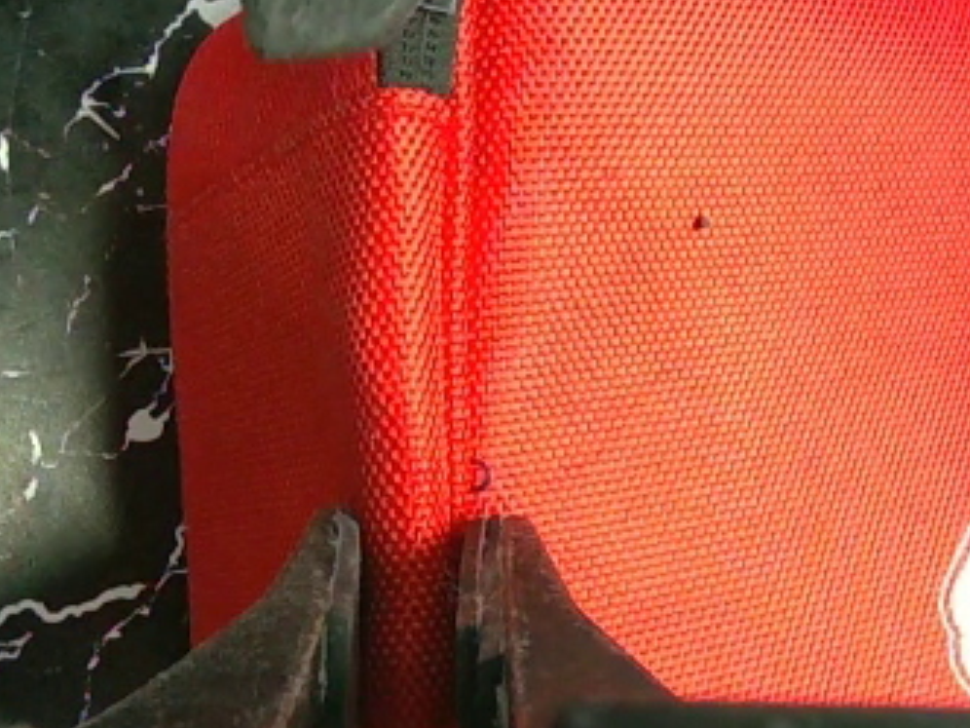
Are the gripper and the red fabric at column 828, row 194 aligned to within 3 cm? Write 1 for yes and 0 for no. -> 0
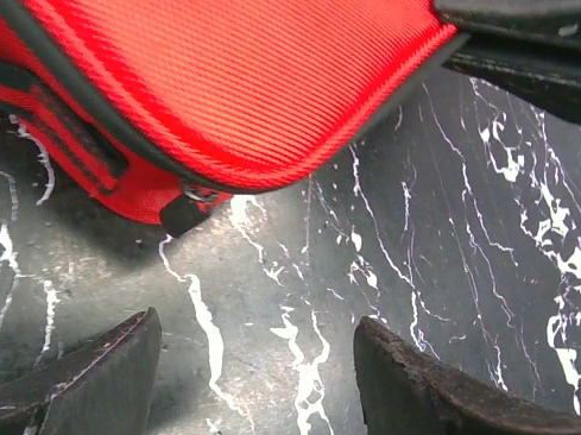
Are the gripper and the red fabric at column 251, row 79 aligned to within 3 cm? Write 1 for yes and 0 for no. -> 0
